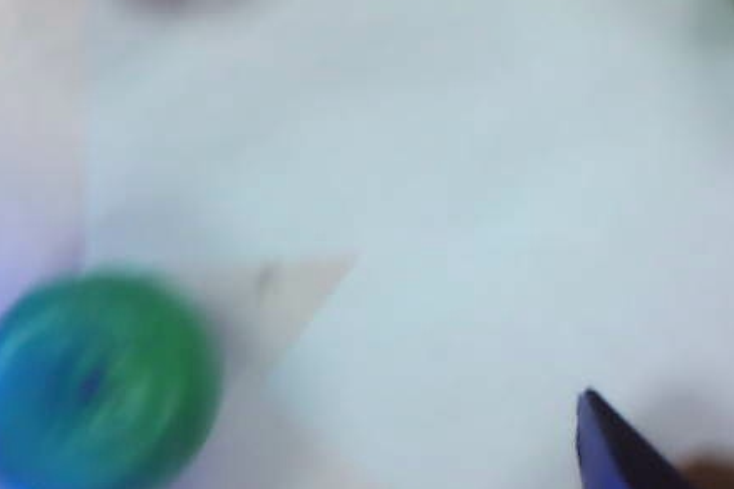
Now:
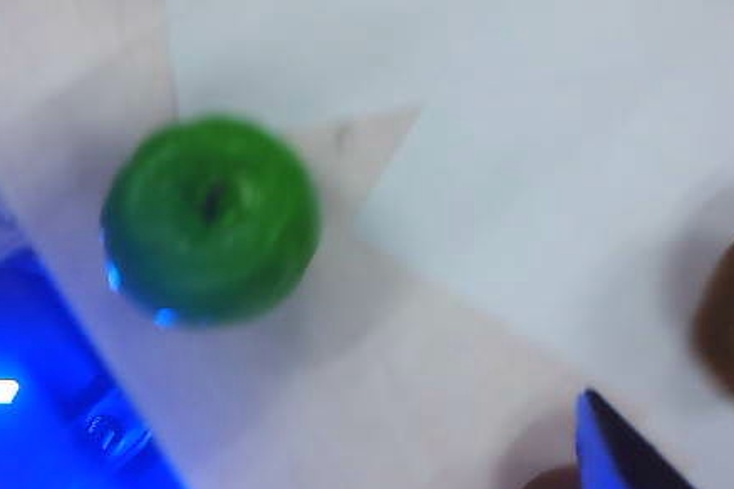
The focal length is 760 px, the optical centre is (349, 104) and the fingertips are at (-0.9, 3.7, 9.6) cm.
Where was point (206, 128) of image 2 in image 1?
[99, 288]
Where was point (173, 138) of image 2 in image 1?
[59, 297]
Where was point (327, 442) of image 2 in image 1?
out of view
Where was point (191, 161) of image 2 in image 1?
[71, 334]
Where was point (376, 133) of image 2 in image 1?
[302, 280]
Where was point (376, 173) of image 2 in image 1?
[297, 326]
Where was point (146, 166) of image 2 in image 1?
[19, 334]
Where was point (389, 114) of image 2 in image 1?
[320, 260]
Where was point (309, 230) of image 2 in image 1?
[203, 411]
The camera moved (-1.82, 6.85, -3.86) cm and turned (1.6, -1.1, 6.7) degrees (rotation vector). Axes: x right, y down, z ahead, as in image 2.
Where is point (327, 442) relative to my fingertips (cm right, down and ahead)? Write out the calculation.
Match in image 1: out of view, so can't triangulate
Depth by eye ≈ 30.2 cm
Right of the camera = (x − centre x) × depth ÷ focal length = (327 − 349) × 30.2 ÷ 760 = -0.9 cm
Down from the camera = (y − centre y) × depth ÷ focal length = (442 − 104) × 30.2 ÷ 760 = 13.4 cm
Offset = (right, down, depth) − fingertips = (-0.9, 13.4, 30.2) − (-0.9, 3.7, 9.6) = (0.0, 9.7, 20.6) cm
Between the fingers? no
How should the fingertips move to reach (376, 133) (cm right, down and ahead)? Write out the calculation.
Match in image 1: (302, 280)
Lens distortion: small
Without the rotation = (302, 280) rotated by (-1.6, 1.1, -6.7) degrees = (339, 306)
Disparity in y = 306 − 133 = 173 px
Pixels from centre = 306 − 104 = 202 px
Depth = (focal length × move down − pixels from centre × move ahead) ÷ disparity = (760 × 6.85 − 202 × (-3.86)) ÷ 173 = (5206 − (-779.72)) ÷ 173 = 5985.72 ÷ 173 = 34.6 cm
Right of the camera = (x − centre x) × depth ÷ focal length = (376 − 349) × 34.6 ÷ 760 = 1.2 cm
Down from the camera = (y − centre y) × depth ÷ focal length = (133 − 104) × 34.6 ÷ 760 = 1.3 cm
Offset = (right, down, depth) − fingertips = (1.2, 1.3, 34.6) − (-0.9, 3.7, 9.6) = (2.1, -2.4, 25.0) cm
Between the fingers? no
